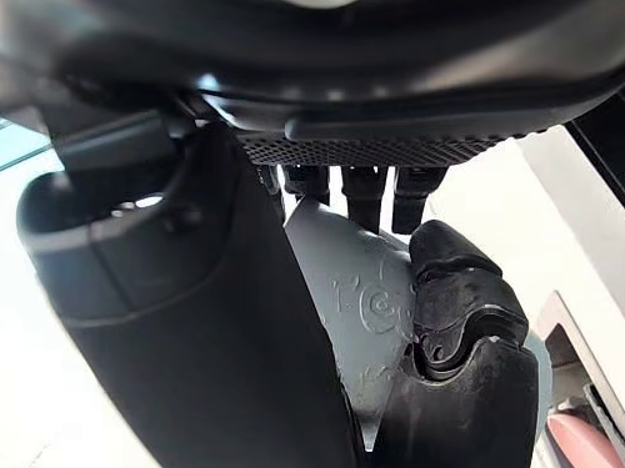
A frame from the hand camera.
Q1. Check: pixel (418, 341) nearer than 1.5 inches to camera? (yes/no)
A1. No.

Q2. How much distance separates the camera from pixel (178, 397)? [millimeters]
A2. 56 millimeters.

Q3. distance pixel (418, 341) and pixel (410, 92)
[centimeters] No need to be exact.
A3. 5 centimeters.

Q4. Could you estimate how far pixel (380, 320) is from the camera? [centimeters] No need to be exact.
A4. 9 centimeters.

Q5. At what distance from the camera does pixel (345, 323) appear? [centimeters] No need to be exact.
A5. 9 centimeters.

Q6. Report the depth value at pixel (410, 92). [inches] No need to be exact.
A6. 2 inches.

